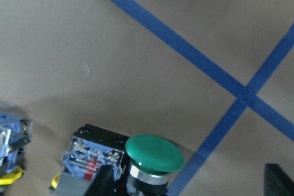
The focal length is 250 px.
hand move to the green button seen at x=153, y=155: Left: 2 centimetres / up: 1 centimetre / back: 2 centimetres.
